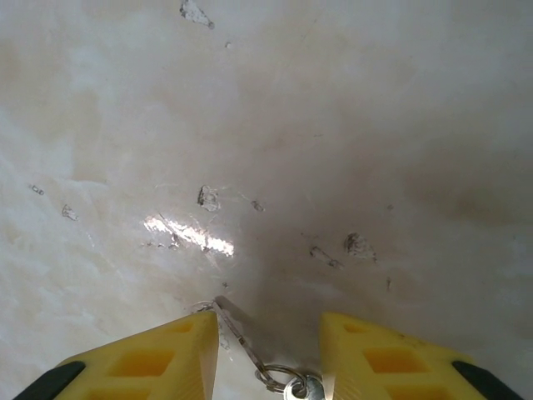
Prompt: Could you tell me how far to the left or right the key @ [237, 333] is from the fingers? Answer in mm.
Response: 10mm left

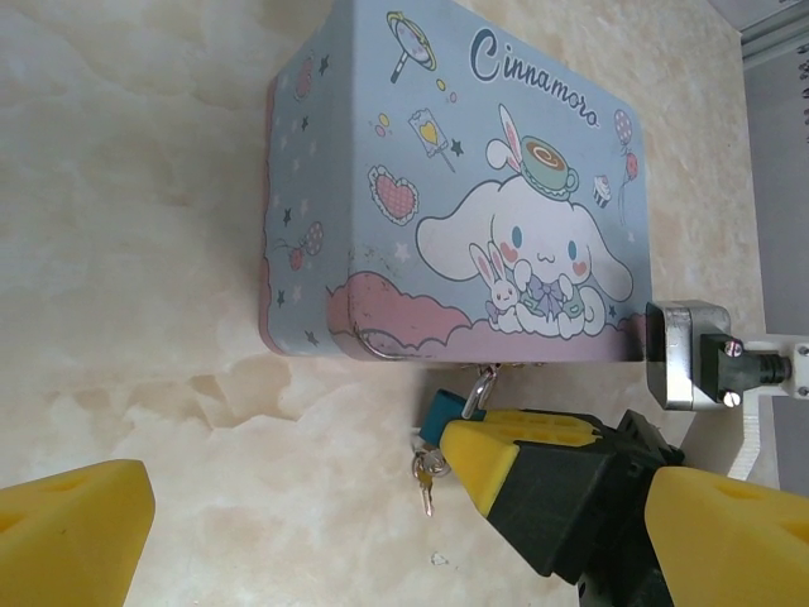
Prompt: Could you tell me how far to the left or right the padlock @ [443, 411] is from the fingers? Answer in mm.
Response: 21mm right

